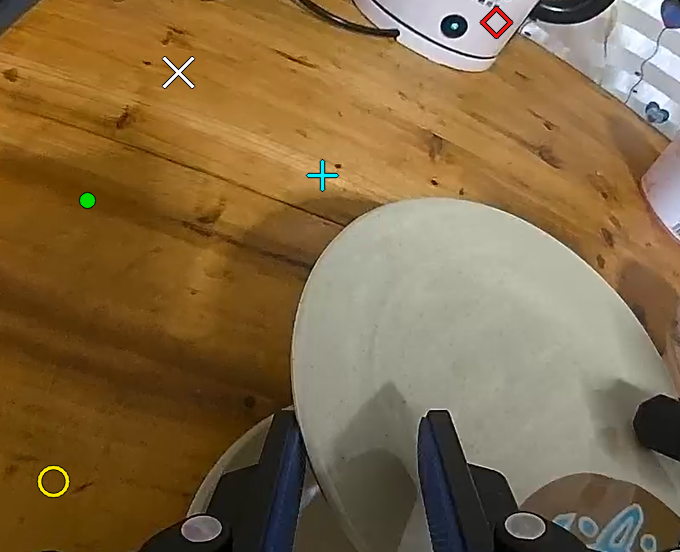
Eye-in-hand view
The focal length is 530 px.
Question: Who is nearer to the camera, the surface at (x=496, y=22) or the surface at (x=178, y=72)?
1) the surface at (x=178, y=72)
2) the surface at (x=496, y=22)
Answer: 1

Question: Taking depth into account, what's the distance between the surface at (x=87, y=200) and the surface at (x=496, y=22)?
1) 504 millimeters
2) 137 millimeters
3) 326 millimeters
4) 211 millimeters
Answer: 3

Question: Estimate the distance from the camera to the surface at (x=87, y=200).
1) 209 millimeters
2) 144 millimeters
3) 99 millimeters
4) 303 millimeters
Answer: 1

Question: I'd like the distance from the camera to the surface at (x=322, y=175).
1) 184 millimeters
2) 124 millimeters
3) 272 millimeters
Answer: 3

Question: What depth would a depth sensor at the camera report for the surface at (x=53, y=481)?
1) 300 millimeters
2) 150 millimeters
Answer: 2

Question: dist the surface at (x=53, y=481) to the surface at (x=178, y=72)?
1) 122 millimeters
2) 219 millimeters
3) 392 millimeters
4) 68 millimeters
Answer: 2

